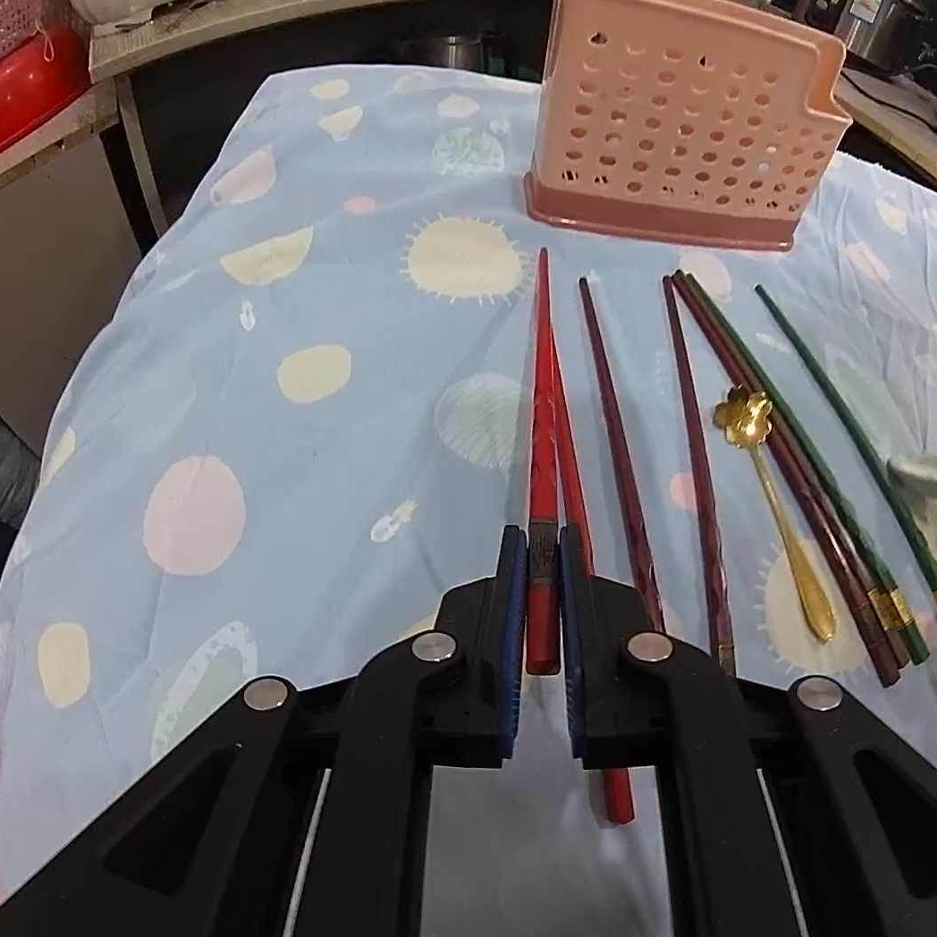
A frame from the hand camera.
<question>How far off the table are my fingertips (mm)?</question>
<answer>63</answer>
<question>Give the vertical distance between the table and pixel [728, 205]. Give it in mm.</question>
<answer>27</answer>
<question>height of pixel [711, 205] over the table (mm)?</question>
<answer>25</answer>
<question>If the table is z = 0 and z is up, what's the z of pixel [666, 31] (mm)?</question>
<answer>125</answer>
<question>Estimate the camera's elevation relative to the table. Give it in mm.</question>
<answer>187</answer>
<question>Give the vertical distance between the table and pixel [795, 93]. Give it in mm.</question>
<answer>110</answer>
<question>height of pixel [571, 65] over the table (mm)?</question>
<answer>94</answer>
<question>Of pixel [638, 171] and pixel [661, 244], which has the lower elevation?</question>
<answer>pixel [661, 244]</answer>
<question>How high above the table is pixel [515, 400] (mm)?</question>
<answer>0</answer>
